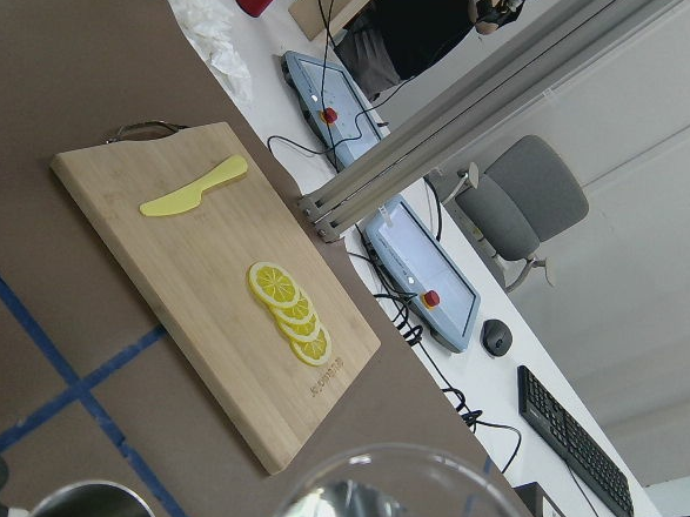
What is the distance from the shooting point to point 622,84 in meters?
2.187

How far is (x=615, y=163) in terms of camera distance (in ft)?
7.572

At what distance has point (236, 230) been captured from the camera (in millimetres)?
567

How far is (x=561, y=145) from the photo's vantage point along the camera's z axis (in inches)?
92.95

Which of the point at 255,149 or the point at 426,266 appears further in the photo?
the point at 426,266

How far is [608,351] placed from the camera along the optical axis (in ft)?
8.584

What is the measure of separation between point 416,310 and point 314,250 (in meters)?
0.385

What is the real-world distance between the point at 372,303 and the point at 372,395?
0.133m

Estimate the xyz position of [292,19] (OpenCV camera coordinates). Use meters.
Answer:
(-0.122, -0.552, 1.257)

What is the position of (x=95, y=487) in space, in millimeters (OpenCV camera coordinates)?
(-82, 75, 176)

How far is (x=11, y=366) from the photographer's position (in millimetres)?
361

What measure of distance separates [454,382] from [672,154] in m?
1.781

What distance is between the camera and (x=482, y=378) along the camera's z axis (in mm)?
1073

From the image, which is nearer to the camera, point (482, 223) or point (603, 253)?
point (482, 223)

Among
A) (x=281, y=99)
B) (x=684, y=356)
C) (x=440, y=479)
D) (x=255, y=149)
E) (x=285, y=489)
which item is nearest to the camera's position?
(x=285, y=489)

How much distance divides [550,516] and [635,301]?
1.908m

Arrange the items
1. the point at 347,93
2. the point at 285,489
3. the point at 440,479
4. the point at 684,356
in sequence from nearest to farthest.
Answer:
1. the point at 285,489
2. the point at 440,479
3. the point at 347,93
4. the point at 684,356

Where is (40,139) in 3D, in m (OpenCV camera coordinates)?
(-0.263, -0.103, 0.466)

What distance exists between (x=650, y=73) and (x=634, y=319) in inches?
42.49

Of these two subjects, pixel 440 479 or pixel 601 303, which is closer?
pixel 440 479

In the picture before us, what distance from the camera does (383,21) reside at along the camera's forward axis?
157.4cm

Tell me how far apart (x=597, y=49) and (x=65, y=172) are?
49.1 centimetres

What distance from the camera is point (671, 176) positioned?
88.36 inches
